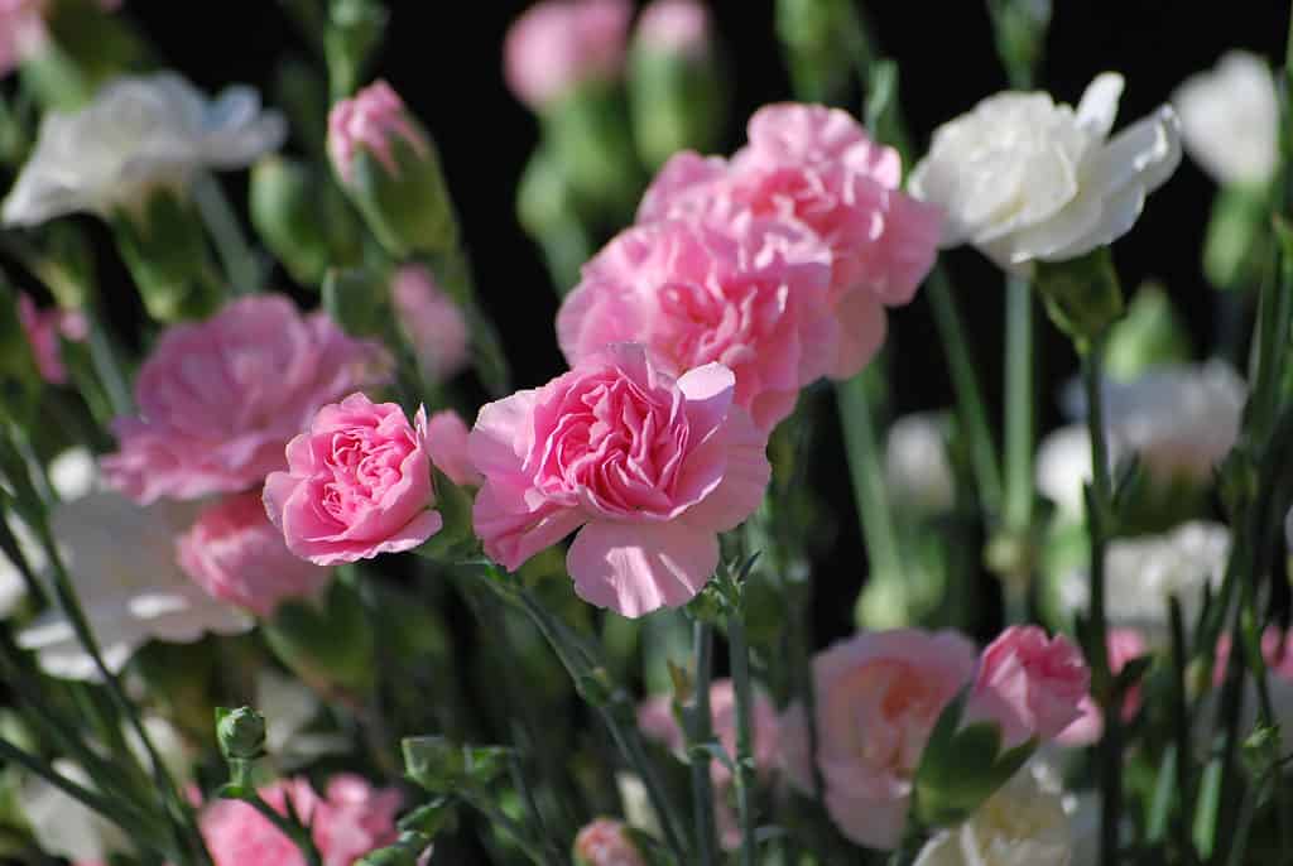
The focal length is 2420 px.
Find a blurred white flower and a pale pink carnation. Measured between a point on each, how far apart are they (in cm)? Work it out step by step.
Blurred white flower: pixel (1044, 173), depth ≈ 44.3 cm
Pale pink carnation: pixel (826, 205), depth ≈ 43.8 cm
Offset in the image plane ≈ 4.1 cm
Depth offset = 44.3 - 43.8 = 0.5 cm
Total distance = √(offset in the image plane² + depth offset²) = √(4.1² + 0.5²) = 4.1 cm
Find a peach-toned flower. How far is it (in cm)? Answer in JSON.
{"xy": [620, 476], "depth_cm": 38.2}
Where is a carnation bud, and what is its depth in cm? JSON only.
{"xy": [390, 172], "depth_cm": 48.9}
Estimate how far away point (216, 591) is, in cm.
48.1
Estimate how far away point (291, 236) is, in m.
0.56
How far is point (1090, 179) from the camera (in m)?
0.45
